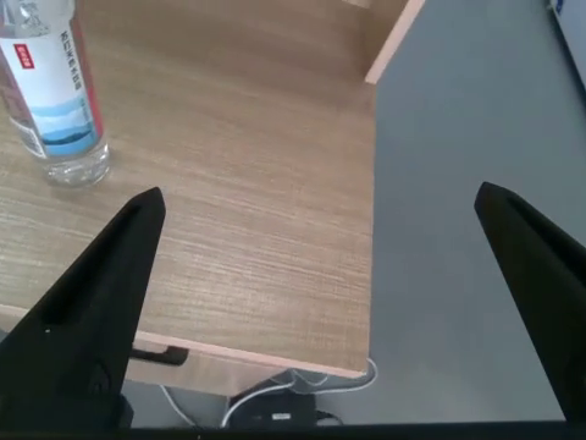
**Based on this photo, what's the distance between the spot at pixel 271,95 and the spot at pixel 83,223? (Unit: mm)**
roughly 218 mm

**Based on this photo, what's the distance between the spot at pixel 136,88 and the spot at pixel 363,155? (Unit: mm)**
roughly 228 mm

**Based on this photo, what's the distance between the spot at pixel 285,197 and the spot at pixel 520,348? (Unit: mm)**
roughly 1209 mm

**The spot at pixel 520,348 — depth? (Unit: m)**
roughly 1.238 m

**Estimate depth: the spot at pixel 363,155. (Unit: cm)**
roughly 40.1 cm

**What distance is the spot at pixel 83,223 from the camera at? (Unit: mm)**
roughly 303 mm

